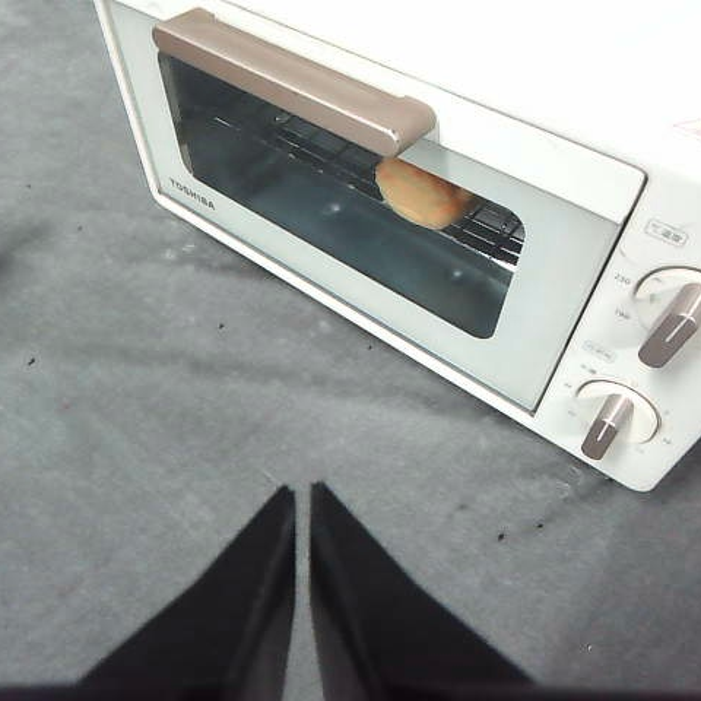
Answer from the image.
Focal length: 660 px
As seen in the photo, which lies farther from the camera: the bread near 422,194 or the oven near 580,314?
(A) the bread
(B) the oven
(A) the bread
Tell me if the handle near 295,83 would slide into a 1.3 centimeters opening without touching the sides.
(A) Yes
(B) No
(B) No
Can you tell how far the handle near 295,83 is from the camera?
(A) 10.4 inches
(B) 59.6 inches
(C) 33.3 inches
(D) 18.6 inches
(A) 10.4 inches
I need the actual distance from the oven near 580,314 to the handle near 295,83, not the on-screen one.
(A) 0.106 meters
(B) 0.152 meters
(B) 0.152 meters
